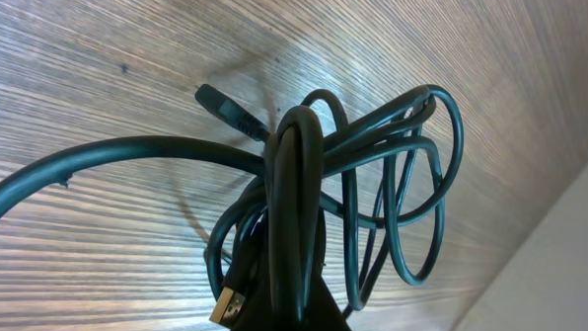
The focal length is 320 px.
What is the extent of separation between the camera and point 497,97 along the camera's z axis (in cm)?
37.0

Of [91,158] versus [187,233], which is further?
[187,233]

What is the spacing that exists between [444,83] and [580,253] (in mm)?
668

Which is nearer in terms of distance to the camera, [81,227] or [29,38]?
[29,38]

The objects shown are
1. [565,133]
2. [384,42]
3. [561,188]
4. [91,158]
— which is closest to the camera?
[91,158]

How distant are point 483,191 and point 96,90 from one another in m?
0.509

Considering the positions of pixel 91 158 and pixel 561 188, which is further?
pixel 561 188

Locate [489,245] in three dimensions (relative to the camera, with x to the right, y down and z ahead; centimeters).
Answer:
(39.1, 16.0, 63.1)

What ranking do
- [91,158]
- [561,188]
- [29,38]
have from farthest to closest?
[561,188], [29,38], [91,158]

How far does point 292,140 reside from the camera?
85 millimetres

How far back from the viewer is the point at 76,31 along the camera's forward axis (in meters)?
0.148

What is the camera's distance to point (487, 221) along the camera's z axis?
557 mm

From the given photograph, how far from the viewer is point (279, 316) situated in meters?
0.064

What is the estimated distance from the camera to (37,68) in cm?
14.8

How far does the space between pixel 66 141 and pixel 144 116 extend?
4.1 centimetres

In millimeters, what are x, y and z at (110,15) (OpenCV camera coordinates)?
(-87, -72, 152)

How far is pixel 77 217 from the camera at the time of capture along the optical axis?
0.625ft

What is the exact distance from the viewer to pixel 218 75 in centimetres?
19.2

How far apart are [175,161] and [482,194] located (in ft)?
1.528

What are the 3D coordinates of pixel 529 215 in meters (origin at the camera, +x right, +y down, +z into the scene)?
(0.500, 0.107, 0.670)

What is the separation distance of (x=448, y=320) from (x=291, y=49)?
0.789 metres

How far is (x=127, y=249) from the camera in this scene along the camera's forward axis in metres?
0.218

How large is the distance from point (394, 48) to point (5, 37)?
23.7 cm
